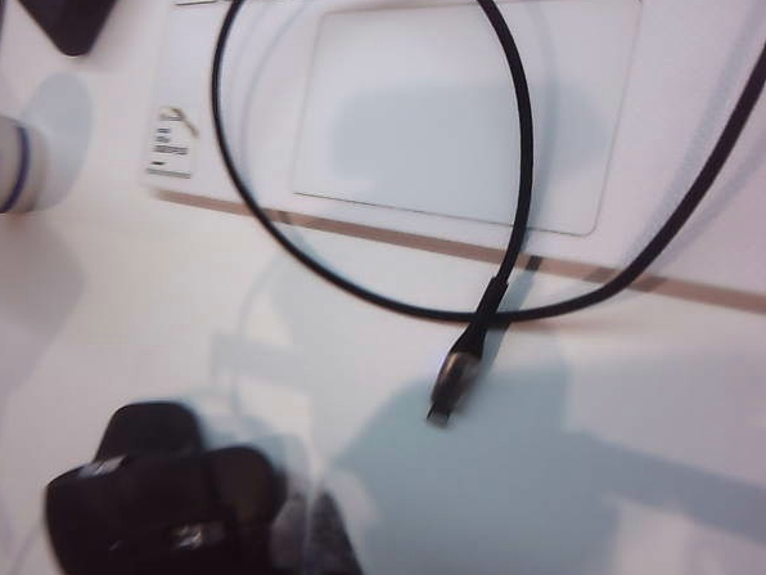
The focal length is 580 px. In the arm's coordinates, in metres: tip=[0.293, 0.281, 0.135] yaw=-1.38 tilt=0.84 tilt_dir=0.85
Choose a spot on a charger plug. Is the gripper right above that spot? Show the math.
Charger plug: pixel (456, 378)
Where the gripper would land: (522, 418)
Error right in the picture ~ -0.017 m
Error up in the picture ~ 0.011 m
Picture right, in the arm's axes = (cos(yaw), sin(yaw)) = (cos(-1.38), sin(-1.38)) = (0.190, -0.982)
Picture up, in the arm's axes = (-sin(yaw), cos(yaw)) = (0.982, 0.190)
Move = error right * picture right + error up * picture up = -0.017 * (0.190, -0.982) + 0.011 * (0.982, 0.190) = (0.008, 0.019) m
Target = tip + move = (0.293, 0.281) + (0.008, 0.019) = (0.301, 0.300) m
Length of the move = sqrt(0.008**2 + 0.019**2) = 0.021 m
Lined up (within 0.02 m)? 0.021 >= 0.02, so no
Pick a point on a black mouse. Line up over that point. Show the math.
Black mouse: pixel (163, 506)
Where the gripper would land: (522, 418)
Error right in the picture ~ -0.117 m
Error up in the picture ~ -0.037 m
Picture right, in the arm's axes = (cos(yaw), sin(yaw)) = (cos(-1.38), sin(-1.38)) = (0.190, -0.982)
Picture up, in the arm's axes = (-sin(yaw), cos(yaw)) = (0.982, 0.190)
Move = error right * picture right + error up * picture up = -0.117 * (0.190, -0.982) + (-0.037) * (0.982, 0.190) = (-0.059, 0.108) m
Target = tip + move = (0.293, 0.281) + (-0.059, 0.108) = (0.234, 0.389) m
Length of the move = sqrt((-0.059)**2 + 0.108**2) = 0.123 m
Lined up already (within 0.02 m)? 0.123 >= 0.02, so no
